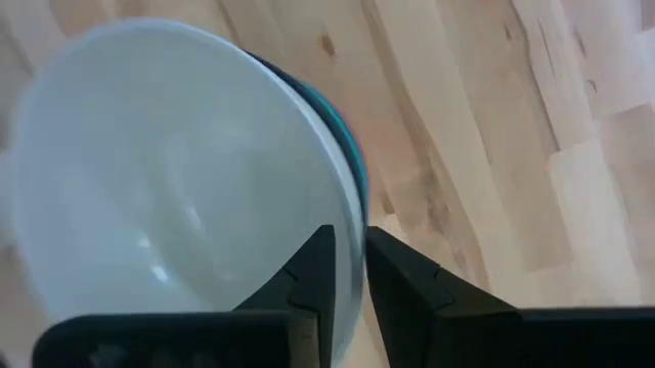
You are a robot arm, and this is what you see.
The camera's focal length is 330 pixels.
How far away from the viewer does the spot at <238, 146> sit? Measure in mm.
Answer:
around 143 millimetres
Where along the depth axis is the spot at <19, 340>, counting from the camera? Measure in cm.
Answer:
around 35.0 centimetres
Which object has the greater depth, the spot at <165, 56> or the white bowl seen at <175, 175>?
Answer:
the white bowl seen at <175, 175>
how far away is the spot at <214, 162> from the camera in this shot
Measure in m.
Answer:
around 0.147 metres
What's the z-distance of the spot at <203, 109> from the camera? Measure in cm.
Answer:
around 13.6 centimetres
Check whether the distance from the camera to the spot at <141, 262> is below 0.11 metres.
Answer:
no
